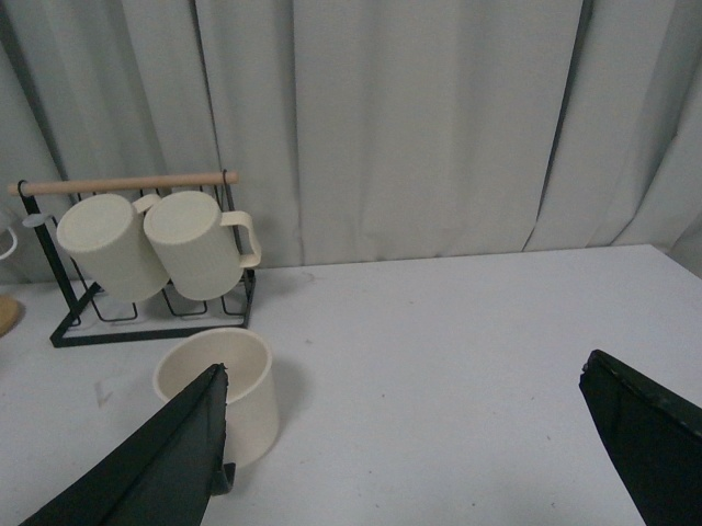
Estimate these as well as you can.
The point at (599,27) and the point at (625,276): which one is nearer to the camera? The point at (599,27).
In the actual world, the point at (476,339) is how far from the point at (412,462)? 18.5 cm.
How far away does the point at (476,339) sit from the point where this was shot? 50.4 cm.
Between the point at (625,276) and the point at (343,470), what's the distance? 49.4 cm.
Measure the point at (15,363) to the point at (599,27), straight line. 75.1 cm.
Give the depth of the point at (15,363) relative to the camera. 48.8 cm.
